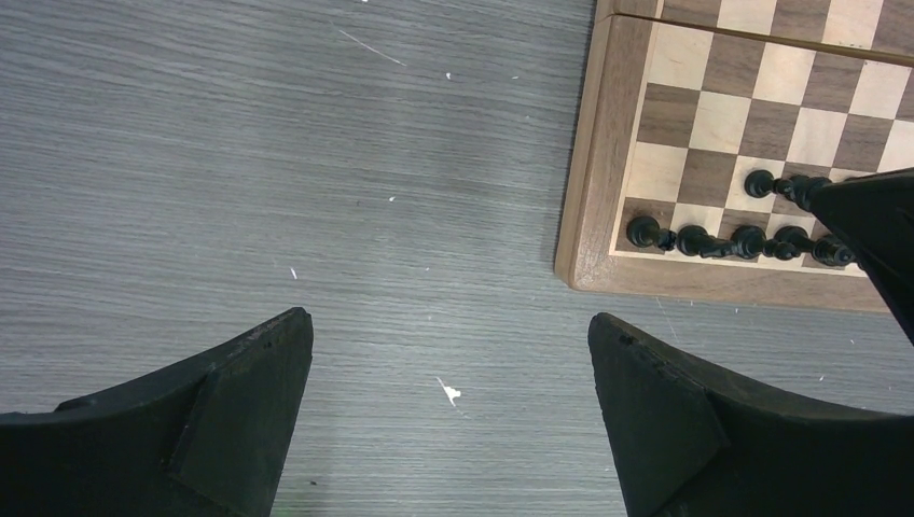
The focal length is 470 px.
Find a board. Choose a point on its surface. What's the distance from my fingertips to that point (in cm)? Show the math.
Where the fingertips would meet: at (448, 317), depth ~ 14.9 cm
Board: at (712, 107), depth ~ 24.5 cm
Forward = object depth - fingertip depth = 24.5 - 14.9 = 9.6 cm
Right of the fingertips ~ 13.9 cm
Down from the fingertips ~ -10.0 cm
Straight-line distance = sqrt(forward**2 + right**2 + down**2) = sqrt(9.6**2 + 13.9**2 + (-10.0)**2) = 19.6 cm
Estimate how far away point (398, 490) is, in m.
0.306
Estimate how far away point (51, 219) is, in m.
0.238
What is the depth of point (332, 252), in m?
0.263
